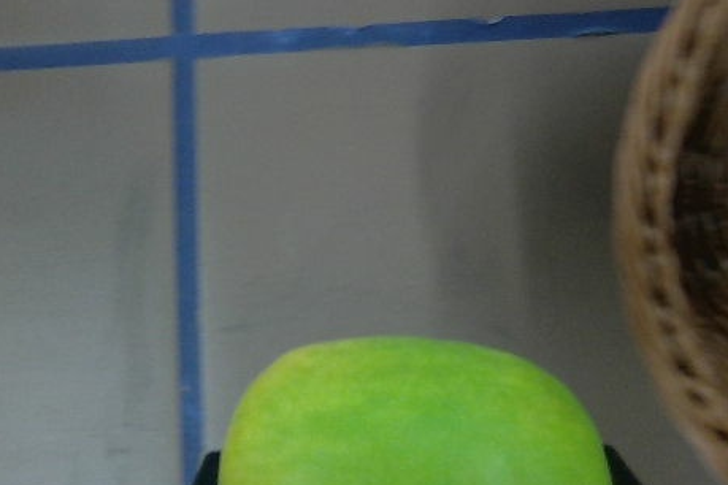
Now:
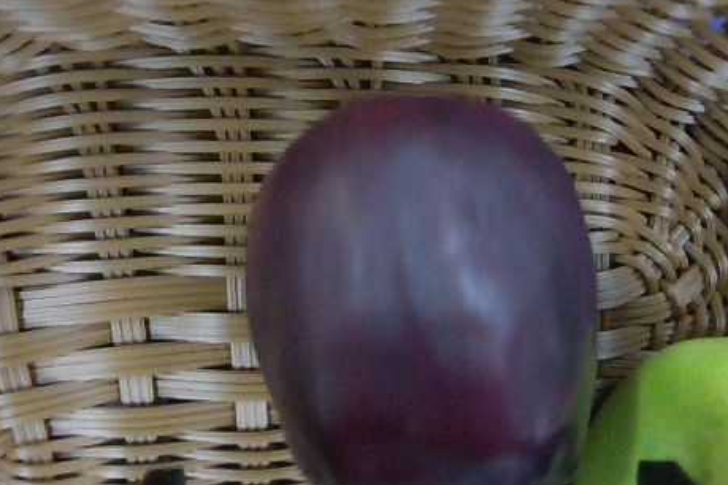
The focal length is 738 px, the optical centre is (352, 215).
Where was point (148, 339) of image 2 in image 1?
out of view
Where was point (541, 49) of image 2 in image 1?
out of view
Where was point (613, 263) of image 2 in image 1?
out of view
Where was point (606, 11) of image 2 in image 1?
out of view
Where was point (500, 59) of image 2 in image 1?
out of view
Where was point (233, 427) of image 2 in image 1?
out of view
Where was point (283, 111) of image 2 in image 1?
out of view
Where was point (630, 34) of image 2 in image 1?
out of view
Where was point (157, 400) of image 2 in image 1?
out of view
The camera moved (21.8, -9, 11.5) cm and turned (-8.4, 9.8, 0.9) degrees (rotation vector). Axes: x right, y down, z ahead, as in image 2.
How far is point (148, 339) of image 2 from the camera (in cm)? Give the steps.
In image 1: out of view, so can't triangulate
Estimated depth ≈ 19.7 cm
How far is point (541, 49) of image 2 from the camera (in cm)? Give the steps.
In image 1: out of view, so can't triangulate
Estimated depth ≈ 19.4 cm
